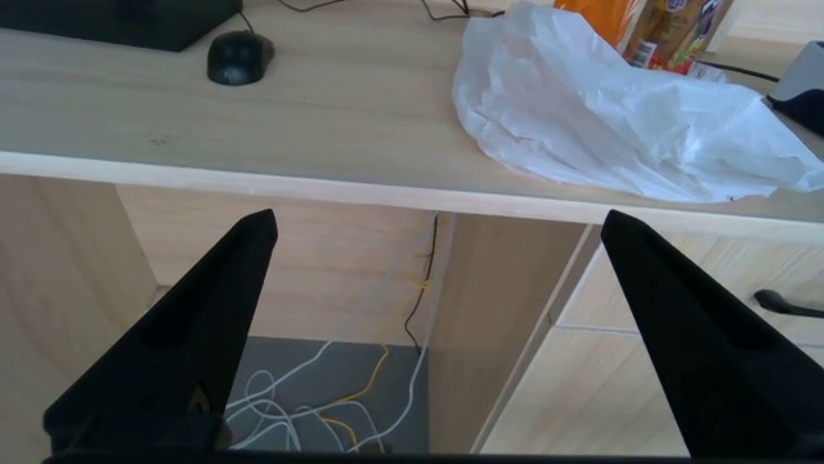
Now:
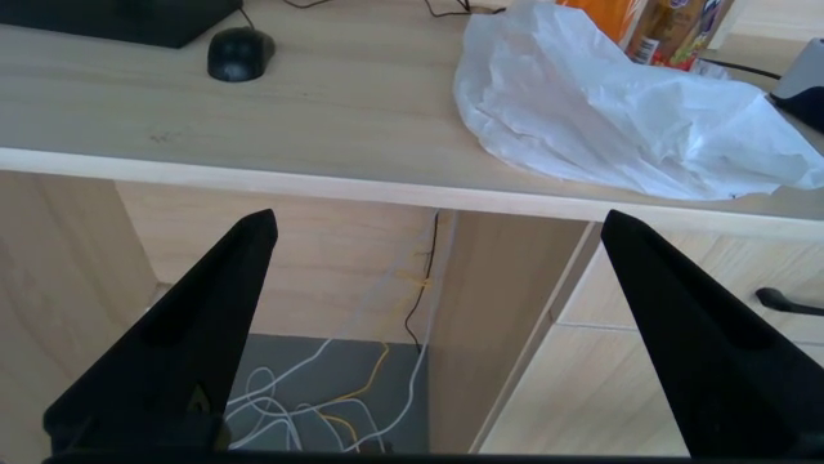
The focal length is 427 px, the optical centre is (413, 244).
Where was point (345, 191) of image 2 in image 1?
[345, 194]
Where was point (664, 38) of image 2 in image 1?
[662, 41]
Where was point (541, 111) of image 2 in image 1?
[539, 114]
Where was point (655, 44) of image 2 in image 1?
[653, 47]
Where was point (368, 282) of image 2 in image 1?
[368, 285]
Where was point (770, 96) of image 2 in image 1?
[767, 98]
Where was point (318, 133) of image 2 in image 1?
[318, 136]
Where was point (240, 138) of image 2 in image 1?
[239, 141]
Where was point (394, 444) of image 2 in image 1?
[394, 445]
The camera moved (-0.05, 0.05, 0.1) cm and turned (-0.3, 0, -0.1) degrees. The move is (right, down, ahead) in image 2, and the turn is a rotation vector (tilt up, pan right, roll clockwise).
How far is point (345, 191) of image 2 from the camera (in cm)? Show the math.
Same point in image 1: (345, 194)
Lens distortion: small
Without the rotation = (345, 194) rotated by (0.3, 0, 0.1) degrees = (345, 192)
Parallax in y = 192 - 191 = 1 px, too small to triangulate
Depth ≈ 30.0 cm
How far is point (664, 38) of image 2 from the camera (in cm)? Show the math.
Same point in image 1: (662, 41)
Lens distortion: small
Without the rotation = (662, 41) rotated by (0.3, 0, 0.1) degrees = (663, 39)
Parallax in x = 663 - 664 = -1 px, too small to triangulate
Depth ≈ 38.1 cm
